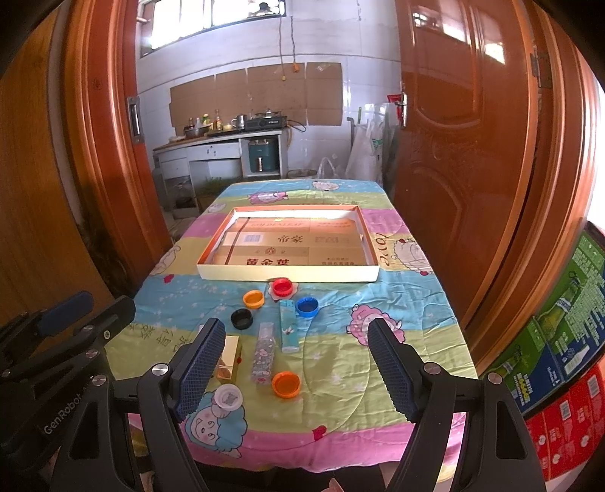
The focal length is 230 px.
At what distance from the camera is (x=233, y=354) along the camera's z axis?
0.25 meters

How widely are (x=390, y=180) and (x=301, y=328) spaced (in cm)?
164.8

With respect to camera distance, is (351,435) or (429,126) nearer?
(351,435)

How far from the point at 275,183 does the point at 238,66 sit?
6.169 feet

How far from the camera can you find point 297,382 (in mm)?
230

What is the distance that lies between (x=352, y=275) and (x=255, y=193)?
0.48 meters

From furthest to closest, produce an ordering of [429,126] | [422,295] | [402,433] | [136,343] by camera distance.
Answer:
[429,126], [422,295], [136,343], [402,433]

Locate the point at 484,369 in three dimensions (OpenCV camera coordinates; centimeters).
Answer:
(60.1, 35.7, 51.1)

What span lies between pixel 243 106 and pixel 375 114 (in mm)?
1288

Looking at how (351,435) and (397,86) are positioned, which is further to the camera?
(397,86)

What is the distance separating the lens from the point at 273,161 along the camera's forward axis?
1.84 m

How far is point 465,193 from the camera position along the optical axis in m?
0.56

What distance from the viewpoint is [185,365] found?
7.6 cm

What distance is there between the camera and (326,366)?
0.25 meters

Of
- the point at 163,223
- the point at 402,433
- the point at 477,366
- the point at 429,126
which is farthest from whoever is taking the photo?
the point at 429,126

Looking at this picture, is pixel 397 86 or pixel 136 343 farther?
pixel 397 86

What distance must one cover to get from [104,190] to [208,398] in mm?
361

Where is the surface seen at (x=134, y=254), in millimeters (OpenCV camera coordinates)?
(-316, -9, 371)

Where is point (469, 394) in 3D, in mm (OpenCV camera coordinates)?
(63, 50, 58)

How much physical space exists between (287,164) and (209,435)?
2.16m

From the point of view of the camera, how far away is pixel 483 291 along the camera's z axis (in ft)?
1.70

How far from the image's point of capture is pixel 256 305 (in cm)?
32.7

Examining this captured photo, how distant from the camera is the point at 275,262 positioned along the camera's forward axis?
16.29 inches
